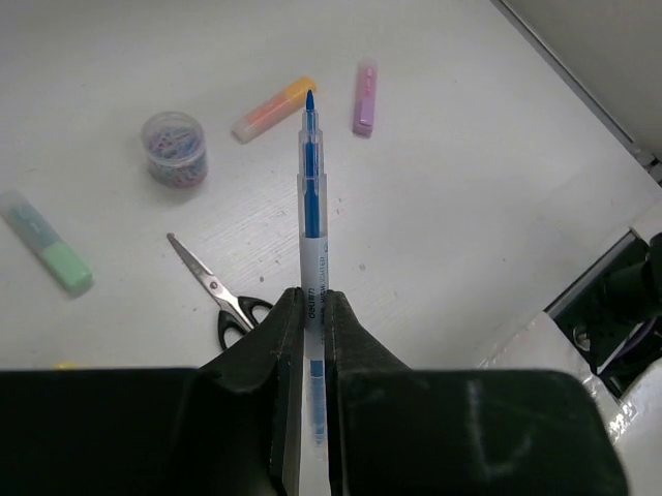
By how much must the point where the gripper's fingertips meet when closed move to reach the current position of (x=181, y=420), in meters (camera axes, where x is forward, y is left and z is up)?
(-0.114, 0.008, 0.002)

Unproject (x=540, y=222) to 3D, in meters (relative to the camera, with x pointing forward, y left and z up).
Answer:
(0.516, -0.265, 0.040)

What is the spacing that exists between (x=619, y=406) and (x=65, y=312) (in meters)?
0.579

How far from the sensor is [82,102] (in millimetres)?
433

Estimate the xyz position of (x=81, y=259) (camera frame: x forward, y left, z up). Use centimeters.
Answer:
(37.6, 23.7, -0.6)

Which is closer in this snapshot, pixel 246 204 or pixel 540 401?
pixel 540 401

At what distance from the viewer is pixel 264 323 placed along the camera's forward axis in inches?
4.19

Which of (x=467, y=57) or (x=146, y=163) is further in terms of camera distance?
(x=467, y=57)

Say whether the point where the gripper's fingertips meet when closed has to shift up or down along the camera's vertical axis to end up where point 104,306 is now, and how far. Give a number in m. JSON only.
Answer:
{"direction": "down", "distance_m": 0.032}

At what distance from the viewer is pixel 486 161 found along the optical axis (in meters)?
0.530

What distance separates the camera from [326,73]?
522 mm

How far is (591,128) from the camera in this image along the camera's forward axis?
600 mm

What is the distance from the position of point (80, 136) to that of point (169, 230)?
0.466 ft

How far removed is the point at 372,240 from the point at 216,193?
0.177m

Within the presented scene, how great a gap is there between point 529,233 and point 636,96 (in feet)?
1.106

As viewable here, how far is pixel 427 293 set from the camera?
44.5 cm

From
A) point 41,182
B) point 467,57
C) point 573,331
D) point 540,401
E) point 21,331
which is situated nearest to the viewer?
point 540,401

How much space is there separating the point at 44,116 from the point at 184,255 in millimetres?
214

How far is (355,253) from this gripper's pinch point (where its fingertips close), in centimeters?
29.5

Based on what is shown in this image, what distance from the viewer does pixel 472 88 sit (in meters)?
0.572

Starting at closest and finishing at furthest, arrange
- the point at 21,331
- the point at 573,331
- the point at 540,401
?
1. the point at 540,401
2. the point at 21,331
3. the point at 573,331

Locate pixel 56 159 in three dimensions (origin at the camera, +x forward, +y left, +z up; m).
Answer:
(0.406, 0.281, 0.096)

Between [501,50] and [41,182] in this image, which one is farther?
[501,50]

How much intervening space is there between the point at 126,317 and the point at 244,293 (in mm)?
108

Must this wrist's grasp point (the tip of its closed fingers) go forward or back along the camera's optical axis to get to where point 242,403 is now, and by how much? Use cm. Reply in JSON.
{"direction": "back", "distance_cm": 10.5}

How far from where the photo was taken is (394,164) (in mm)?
495

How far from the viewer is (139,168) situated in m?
0.422
